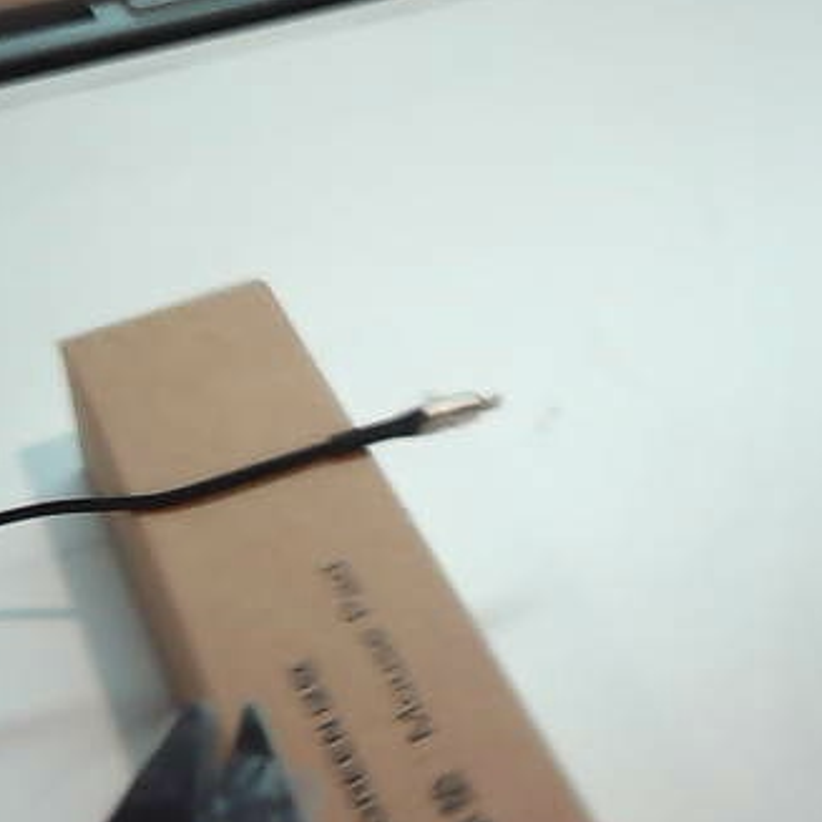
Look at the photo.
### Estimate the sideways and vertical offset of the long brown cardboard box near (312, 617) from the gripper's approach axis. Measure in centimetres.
right 0.3cm; down 12.5cm

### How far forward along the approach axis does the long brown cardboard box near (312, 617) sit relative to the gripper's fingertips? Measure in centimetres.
14.0cm

